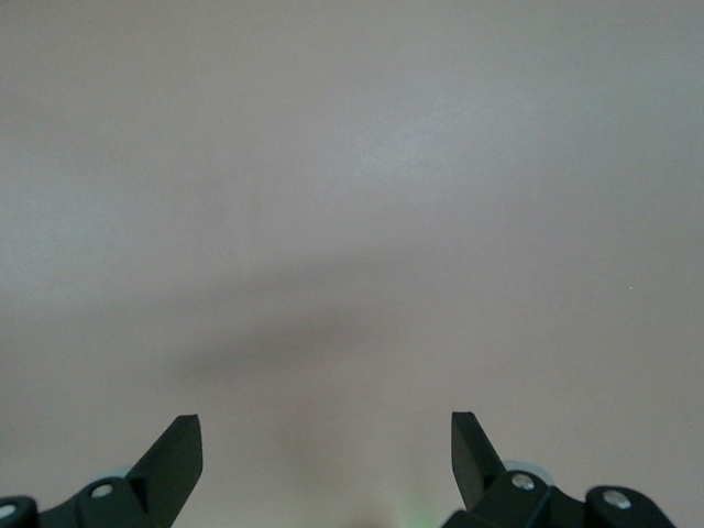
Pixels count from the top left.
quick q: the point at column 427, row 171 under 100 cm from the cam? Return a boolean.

True

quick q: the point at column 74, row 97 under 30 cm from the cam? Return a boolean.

False

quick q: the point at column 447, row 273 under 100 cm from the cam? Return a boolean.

True

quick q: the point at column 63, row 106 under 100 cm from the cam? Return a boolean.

True

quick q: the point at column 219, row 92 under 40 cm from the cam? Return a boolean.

False

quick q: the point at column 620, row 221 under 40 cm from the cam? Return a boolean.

False

